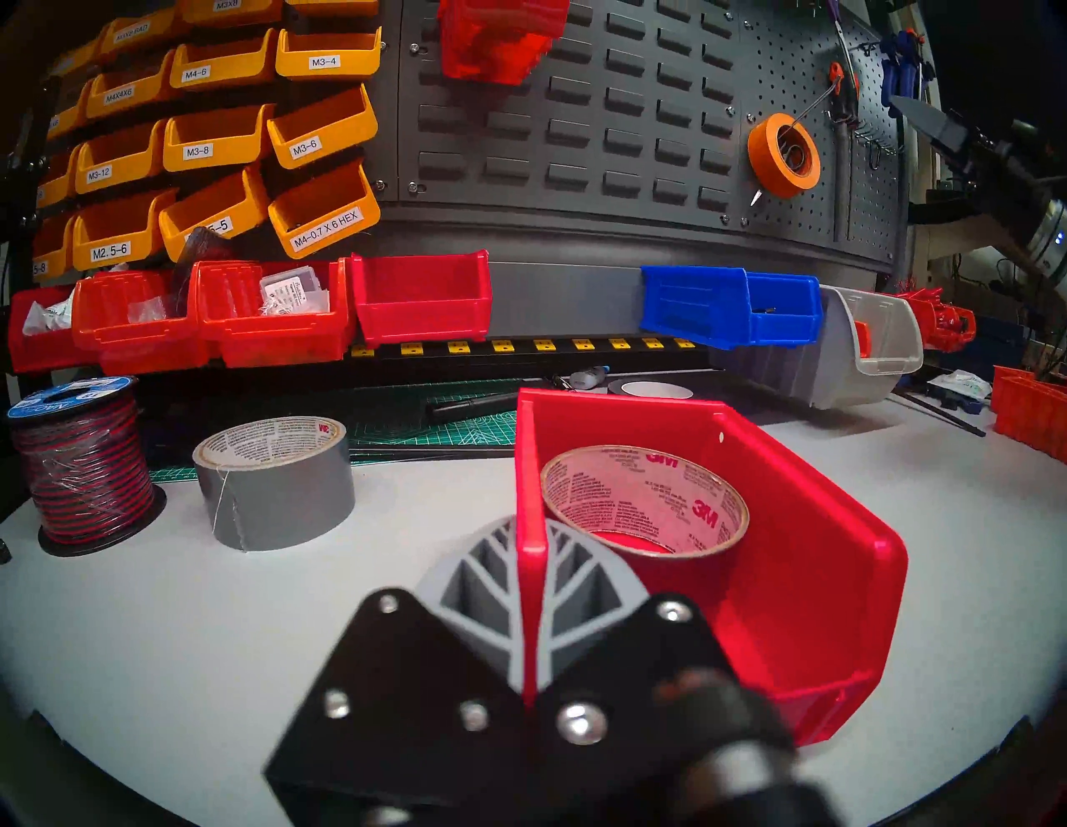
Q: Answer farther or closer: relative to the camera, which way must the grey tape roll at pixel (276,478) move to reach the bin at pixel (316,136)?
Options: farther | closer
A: farther
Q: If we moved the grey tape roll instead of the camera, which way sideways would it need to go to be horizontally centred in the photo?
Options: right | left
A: right
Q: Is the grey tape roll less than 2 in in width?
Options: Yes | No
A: No
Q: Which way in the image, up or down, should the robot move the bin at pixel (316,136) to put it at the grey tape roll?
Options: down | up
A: down
